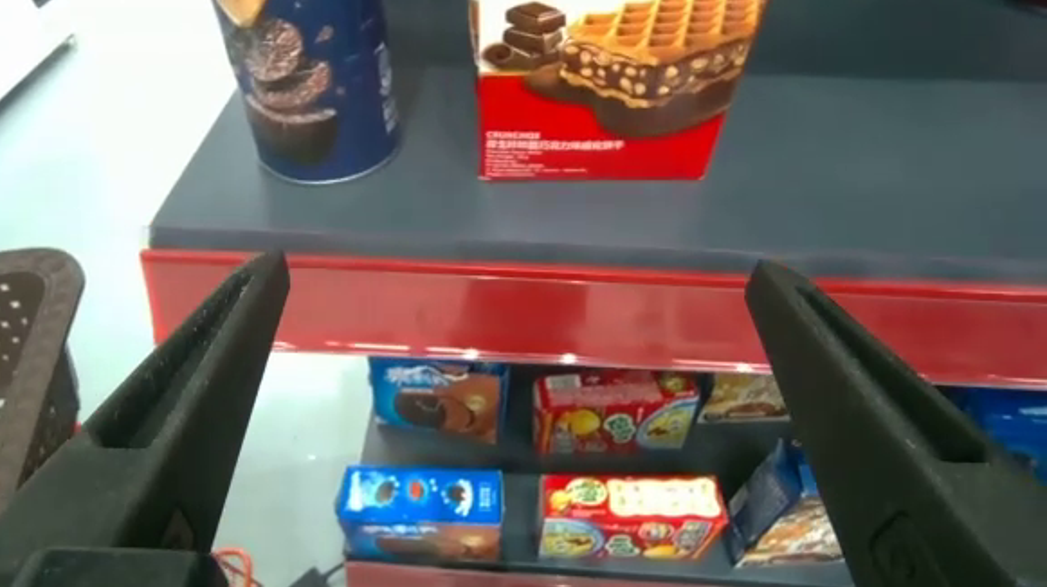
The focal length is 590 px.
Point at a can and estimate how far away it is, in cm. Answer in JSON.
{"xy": [303, 24], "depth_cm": 20.2}
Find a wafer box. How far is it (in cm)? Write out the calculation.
Location: (608, 56)
Edge pixels: (480, 79), (739, 79)
Span in pixels = 739 - 480 = 259 px
Actual span ≈ 9.4 cm
Distance from the camera = focal length * actual span / span in pixels = 590 * 9.4 / 259 = 21.4 cm
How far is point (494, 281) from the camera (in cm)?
22.4
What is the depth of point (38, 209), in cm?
176.3
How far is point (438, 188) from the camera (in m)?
0.249
